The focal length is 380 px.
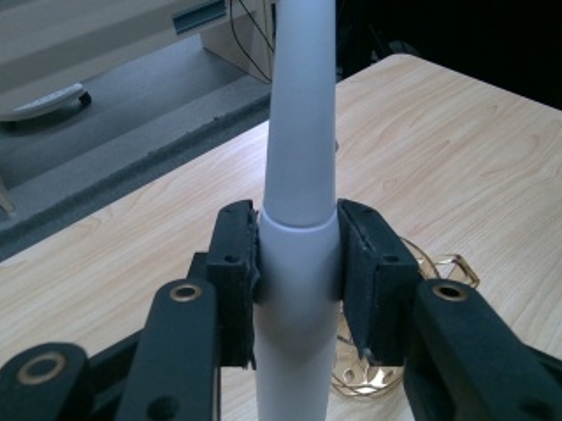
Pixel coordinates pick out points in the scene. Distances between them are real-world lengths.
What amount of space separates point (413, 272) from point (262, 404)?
0.086 metres

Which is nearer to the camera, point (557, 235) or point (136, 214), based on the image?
point (557, 235)

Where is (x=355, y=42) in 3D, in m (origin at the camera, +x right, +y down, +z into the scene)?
(0.274, -0.621, 1.428)

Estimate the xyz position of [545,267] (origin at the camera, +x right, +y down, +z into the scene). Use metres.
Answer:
(0.219, 0.048, 0.329)

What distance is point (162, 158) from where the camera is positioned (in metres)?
1.439

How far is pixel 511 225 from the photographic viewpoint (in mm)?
361

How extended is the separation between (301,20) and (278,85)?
1.3 cm

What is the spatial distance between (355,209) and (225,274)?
0.135 feet

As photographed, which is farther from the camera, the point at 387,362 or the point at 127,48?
the point at 127,48

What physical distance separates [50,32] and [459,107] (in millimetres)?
1162

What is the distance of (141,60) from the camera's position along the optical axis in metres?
1.982

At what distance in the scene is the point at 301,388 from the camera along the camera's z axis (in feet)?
0.374

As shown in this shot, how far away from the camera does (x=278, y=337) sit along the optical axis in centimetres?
10.0

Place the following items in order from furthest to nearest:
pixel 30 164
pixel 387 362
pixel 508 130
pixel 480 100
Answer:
pixel 30 164, pixel 480 100, pixel 508 130, pixel 387 362

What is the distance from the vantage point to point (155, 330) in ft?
0.198

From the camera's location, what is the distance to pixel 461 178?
1.329 ft

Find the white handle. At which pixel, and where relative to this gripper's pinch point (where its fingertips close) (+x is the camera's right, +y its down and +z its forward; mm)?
(299,176), offset (2, -15, -29)

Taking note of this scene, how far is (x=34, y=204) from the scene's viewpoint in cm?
129.7
